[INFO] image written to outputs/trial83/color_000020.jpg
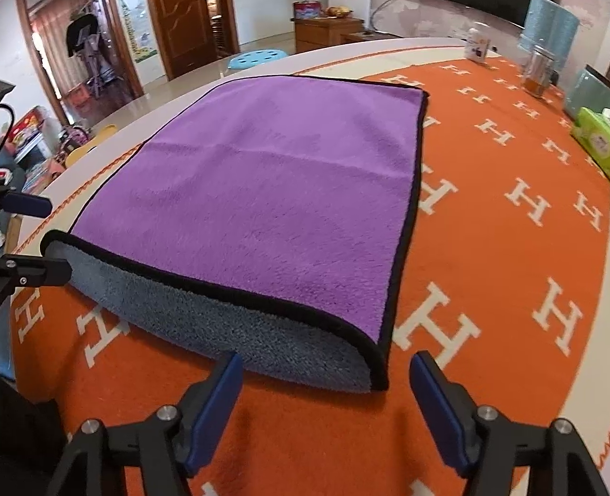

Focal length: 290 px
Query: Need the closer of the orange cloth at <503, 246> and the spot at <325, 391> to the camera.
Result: the spot at <325, 391>
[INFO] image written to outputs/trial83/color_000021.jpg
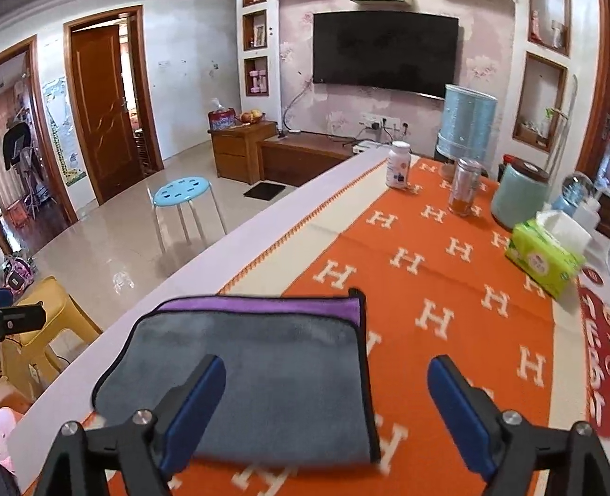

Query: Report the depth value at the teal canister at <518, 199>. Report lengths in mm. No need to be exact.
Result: 446 mm
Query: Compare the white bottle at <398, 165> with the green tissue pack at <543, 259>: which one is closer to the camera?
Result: the green tissue pack
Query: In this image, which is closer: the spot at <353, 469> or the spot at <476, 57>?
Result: the spot at <353, 469>
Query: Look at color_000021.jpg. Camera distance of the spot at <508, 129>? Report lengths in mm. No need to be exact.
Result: 1400 mm
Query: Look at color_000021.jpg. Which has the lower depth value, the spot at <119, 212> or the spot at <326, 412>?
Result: the spot at <326, 412>
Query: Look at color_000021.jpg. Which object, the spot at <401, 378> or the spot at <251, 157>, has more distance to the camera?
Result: the spot at <251, 157>
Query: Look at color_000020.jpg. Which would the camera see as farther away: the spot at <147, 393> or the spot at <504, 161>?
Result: the spot at <504, 161>
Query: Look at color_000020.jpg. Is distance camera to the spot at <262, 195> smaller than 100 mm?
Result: nope
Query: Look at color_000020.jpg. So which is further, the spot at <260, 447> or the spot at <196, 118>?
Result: the spot at <196, 118>
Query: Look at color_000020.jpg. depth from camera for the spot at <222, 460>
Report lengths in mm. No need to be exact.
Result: 112 mm
